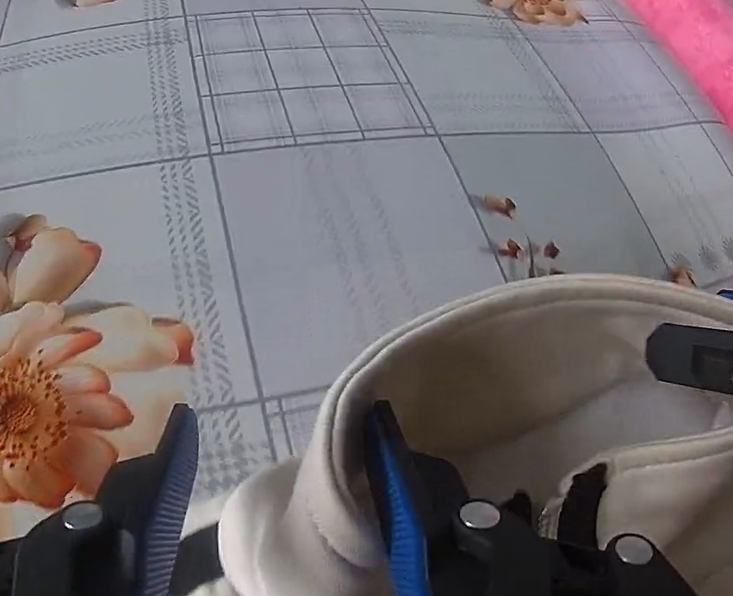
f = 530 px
1. Say whether the point at (564,45) sits closer to the lens than the point at (666,363) does. Yes or no?
no
2. Guess how far the point at (96,85) is from the lens. (Unit: cm) Tell me briefly.
The depth is 20.0 cm.
3. Q: distance between the point at (181,350) and the point at (174,213)? (Unit: cm) Tell me briefly.
About 5.3 cm, straight-line.
4. Let me check the distance from the point at (666,363) to the point at (506,84). (Unit: cm) Tell me briefly.
About 17.3 cm, straight-line.
5. Depth to the point at (55,437), please. (Unit: cm) Tell me briefly.
That's 13.7 cm.
6. please estimate depth for the point at (181,350)
(Unit: cm) Tell me briefly.
Roughly 16.0 cm.
7. Give me the range from the camera to the point at (506,84). (Unit: cm) Tell me briefly.
About 26.3 cm from the camera.
